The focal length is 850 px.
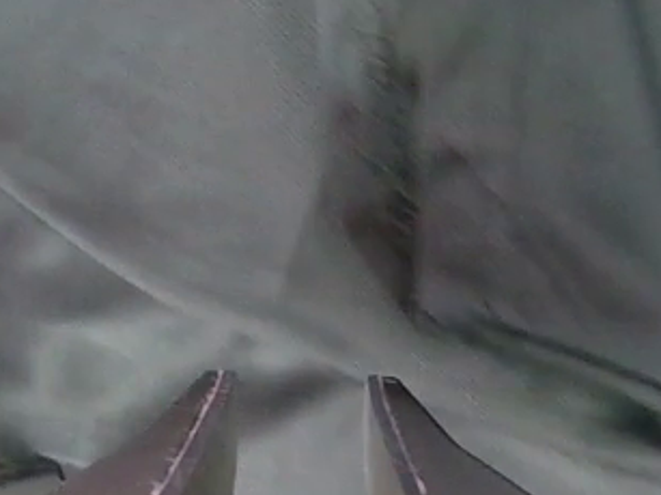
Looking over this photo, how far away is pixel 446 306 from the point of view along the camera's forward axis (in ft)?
0.524

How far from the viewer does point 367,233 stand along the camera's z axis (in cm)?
16.0

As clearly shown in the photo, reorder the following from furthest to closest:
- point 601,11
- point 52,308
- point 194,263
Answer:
point 52,308, point 194,263, point 601,11

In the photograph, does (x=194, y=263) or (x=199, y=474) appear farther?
(x=194, y=263)

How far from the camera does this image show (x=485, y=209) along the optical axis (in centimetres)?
14.9

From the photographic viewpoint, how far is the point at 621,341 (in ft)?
0.490

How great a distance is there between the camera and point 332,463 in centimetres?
19.0

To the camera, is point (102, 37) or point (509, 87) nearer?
point (509, 87)

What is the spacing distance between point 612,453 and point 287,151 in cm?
8.3

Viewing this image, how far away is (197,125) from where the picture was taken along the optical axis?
6.56 inches

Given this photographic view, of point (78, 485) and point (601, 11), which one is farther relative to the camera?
point (601, 11)

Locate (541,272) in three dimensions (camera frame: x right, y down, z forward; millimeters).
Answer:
(37, 4, 149)

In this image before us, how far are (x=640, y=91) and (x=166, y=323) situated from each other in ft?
0.371

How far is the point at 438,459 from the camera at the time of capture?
97 mm

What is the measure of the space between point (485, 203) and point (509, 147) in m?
0.011

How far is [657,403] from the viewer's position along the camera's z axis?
0.495ft

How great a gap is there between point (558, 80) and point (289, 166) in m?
0.053

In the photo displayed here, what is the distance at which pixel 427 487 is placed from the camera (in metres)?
0.088

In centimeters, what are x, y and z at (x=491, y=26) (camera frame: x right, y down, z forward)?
(2.6, -3.5, 13.6)

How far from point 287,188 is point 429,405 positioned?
0.053 metres

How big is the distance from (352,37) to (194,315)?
74 mm

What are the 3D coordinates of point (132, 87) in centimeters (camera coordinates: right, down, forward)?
(-4.0, -3.2, 16.9)

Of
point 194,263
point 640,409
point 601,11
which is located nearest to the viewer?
point 601,11
